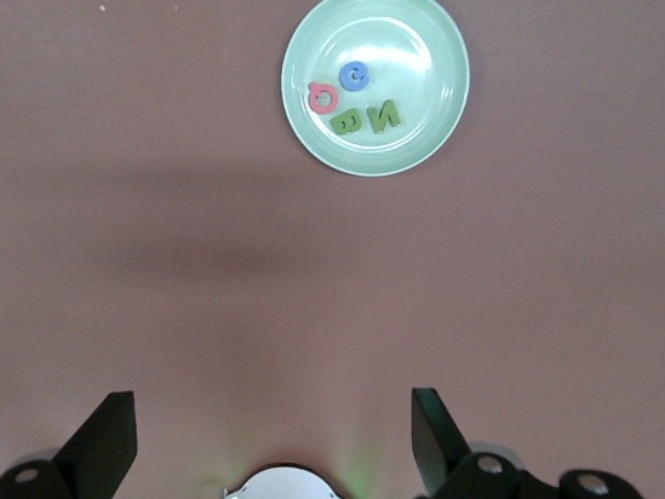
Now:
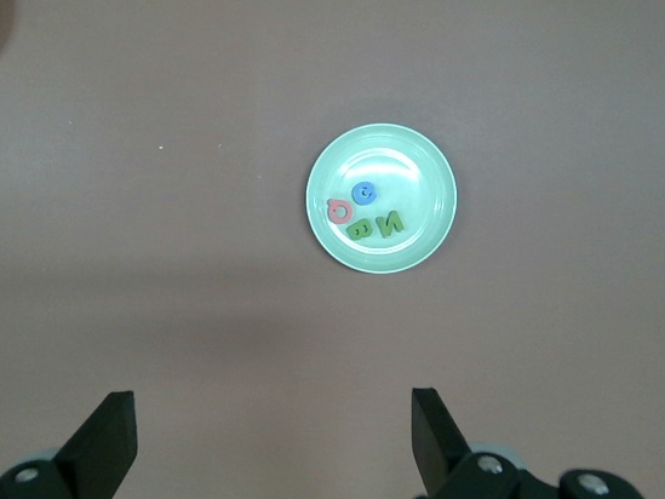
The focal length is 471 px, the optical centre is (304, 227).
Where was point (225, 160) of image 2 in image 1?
[183, 27]
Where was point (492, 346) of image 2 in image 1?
[492, 266]
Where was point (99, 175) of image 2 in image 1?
[29, 42]
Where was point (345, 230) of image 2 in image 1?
[329, 122]
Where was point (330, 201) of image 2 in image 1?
[312, 85]
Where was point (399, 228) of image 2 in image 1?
[394, 122]
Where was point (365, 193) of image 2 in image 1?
[355, 76]
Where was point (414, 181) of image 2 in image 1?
[418, 61]
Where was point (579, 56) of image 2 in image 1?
out of view
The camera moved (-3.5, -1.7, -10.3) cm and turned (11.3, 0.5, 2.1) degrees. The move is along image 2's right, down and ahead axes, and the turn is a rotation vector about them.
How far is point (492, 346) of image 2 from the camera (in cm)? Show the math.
Same point in image 1: (492, 266)
Lens distortion: small
Without the rotation = (492, 266) rotated by (-11.3, -0.5, -2.1) degrees = (497, 355)
Disparity in y = 355 − 346 = 9 px, too small to triangulate
Depth by eye ≈ 65.0 cm
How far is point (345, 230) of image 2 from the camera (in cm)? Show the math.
Same point in image 1: (329, 122)
Lens distortion: small
Without the rotation = (329, 122) rotated by (-11.3, -0.5, -2.1) degrees = (322, 216)
Disparity in x = 322 − 345 = -23 px
Pixels from centre = 322 − 304 = 18 px
Depth = (focal length × move right − pixels from centre × move ahead) ÷ disparity = (471 × (-3.5) − 18 × (-10.3)) ÷ (-23) = (-1648.5 − (-185.4)) ÷ (-23) = -1463.1 ÷ (-23) = 63.6 cm
